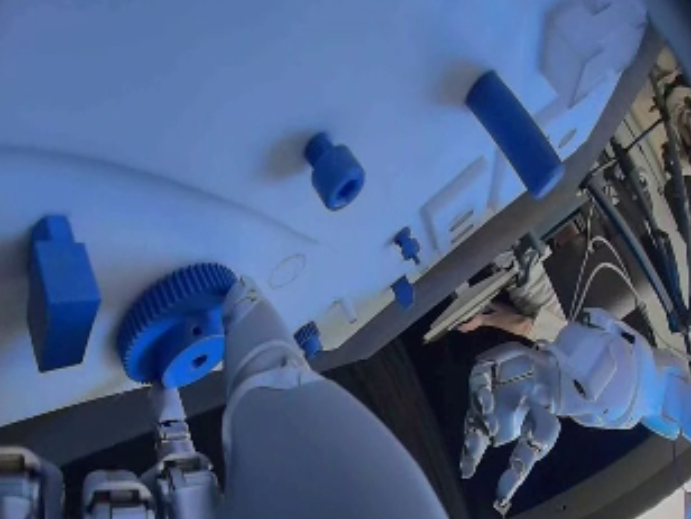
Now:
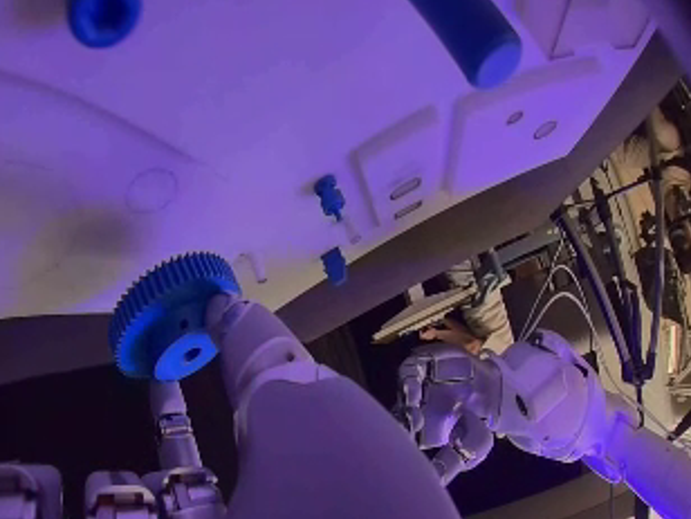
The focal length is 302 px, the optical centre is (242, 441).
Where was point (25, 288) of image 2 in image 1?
hidden
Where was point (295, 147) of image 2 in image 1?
[385, 217]
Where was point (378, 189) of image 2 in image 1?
[441, 229]
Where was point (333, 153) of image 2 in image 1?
[409, 212]
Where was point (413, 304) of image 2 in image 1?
[460, 297]
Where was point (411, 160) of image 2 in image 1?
[466, 200]
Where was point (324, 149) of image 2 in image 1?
[403, 211]
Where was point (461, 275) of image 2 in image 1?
[502, 258]
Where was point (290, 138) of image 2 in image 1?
[383, 212]
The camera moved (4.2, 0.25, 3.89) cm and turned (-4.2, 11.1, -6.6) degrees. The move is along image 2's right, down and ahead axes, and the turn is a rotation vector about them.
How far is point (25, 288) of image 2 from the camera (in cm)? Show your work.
Match in image 1: hidden, so can't triangulate
Estimated depth: about 12.0 cm
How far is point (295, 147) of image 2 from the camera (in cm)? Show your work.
Match in image 1: (385, 217)
Lens distortion: too large to triangulate
Estimated depth: about 11.4 cm
